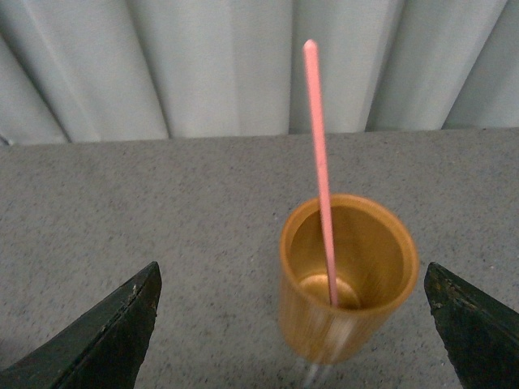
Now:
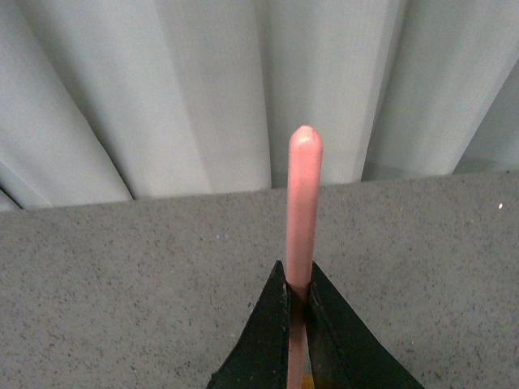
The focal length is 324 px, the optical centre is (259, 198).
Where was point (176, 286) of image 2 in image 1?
[212, 200]
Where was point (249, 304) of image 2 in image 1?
[273, 213]
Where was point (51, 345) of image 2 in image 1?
[110, 238]
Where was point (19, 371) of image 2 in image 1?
[86, 254]
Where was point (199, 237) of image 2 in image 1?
[230, 167]
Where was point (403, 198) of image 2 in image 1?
[399, 145]
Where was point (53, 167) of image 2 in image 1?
[112, 100]
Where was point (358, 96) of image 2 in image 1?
[367, 51]
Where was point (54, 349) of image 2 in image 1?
[113, 241]
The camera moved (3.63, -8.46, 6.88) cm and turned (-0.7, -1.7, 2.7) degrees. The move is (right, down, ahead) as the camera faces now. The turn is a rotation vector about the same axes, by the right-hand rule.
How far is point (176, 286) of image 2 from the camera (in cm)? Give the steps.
Same point in image 1: (212, 200)
Lens distortion: small
Corrected for the turn = (212, 200) rotated by (0.7, 1.7, -2.7) degrees = (222, 198)
Shift in y = 198 − 286 = -88 px
Pixels from centre = 198 − 198 = 0 px
Depth = (focal length × move down − pixels from centre × move ahead) / shift = (324 × (-8.46) − 0 × 6.88) / (-88) = (-2741.04 − 0) / (-88) = -2741.04 / (-88) = 31.1 cm
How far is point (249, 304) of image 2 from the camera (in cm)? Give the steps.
Same point in image 1: (273, 213)
Lens distortion: small
Corrected for the turn = (273, 213) rotated by (0.7, 1.7, -2.7) degrees = (283, 208)
Shift in y = 208 − 304 = -96 px
Pixels from centre = 208 − 198 = 10 px
Depth = (focal length × move down − pixels from centre × move ahead) / shift = (324 × (-8.46) − 10 × 6.88) / (-96) = (-2741.04 − 68.8) / (-96) = -2809.84 / (-96) = 29.3 cm
